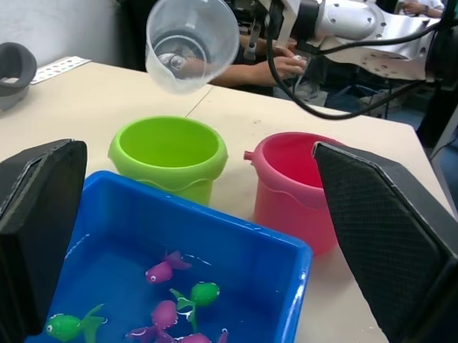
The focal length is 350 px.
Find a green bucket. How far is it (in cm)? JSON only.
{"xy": [190, 167], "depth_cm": 32.7}
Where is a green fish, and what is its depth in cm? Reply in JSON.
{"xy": [64, 327], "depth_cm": 24.8}
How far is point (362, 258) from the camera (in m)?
0.075
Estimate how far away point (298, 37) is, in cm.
39.0
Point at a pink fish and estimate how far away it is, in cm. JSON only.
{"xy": [159, 273], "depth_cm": 29.9}
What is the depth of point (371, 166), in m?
0.076
